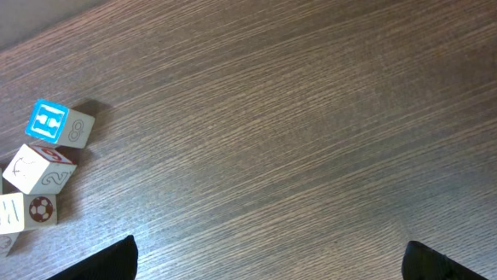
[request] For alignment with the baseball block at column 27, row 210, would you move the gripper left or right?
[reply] Hmm, left.
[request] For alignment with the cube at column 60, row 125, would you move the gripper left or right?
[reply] Hmm, left.
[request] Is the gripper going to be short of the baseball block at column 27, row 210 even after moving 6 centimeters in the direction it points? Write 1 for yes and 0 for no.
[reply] 1
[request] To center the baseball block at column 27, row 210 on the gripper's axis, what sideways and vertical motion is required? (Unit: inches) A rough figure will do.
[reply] It's 7 inches left and 2 inches down in the gripper's frame.
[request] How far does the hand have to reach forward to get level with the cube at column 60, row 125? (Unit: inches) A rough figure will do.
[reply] The cube at column 60, row 125 is 5 inches ahead.
